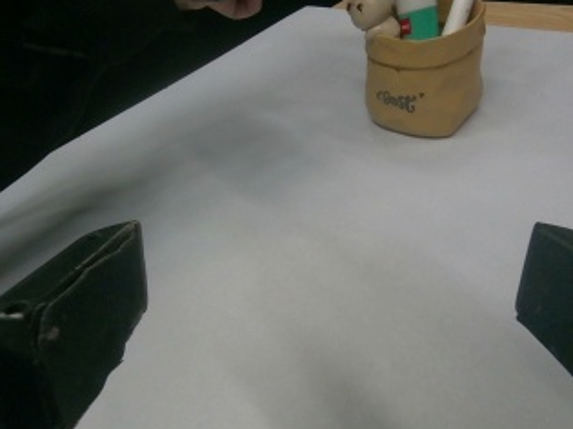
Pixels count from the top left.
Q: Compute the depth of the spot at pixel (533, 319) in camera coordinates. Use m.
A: approx. 0.081 m
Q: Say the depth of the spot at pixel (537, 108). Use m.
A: approx. 0.282 m
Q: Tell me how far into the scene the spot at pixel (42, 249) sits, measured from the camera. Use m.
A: approx. 0.334 m
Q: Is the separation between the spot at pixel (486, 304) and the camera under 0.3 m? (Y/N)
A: Y
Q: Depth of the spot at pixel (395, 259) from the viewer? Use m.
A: approx. 0.226 m
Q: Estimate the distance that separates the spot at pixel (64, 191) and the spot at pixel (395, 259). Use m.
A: approx. 0.333 m
